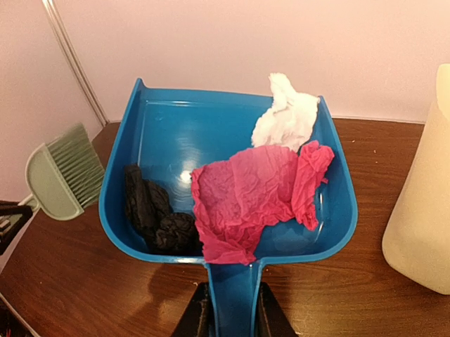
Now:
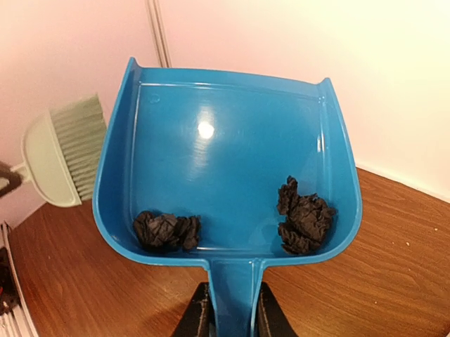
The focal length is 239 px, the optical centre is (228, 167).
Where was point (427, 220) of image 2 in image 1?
[344, 136]
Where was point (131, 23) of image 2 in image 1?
[47, 56]
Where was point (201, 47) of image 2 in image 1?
[113, 59]
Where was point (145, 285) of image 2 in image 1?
[129, 263]
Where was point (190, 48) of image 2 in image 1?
[104, 63]
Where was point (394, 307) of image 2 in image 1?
hidden
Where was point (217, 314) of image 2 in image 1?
on the gripper
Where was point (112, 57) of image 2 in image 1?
[39, 91]
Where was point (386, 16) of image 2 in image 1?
out of view
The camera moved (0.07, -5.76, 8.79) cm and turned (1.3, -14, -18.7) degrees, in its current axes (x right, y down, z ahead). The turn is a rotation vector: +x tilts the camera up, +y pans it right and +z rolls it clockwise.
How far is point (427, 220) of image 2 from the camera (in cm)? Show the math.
In image 1: (344, 136)
Lens distortion: too large to triangulate
Depth ~ 35.9 cm
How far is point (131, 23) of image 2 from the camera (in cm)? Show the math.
In image 1: (47, 56)
Lens distortion: too large to triangulate
Depth ~ 61.5 cm
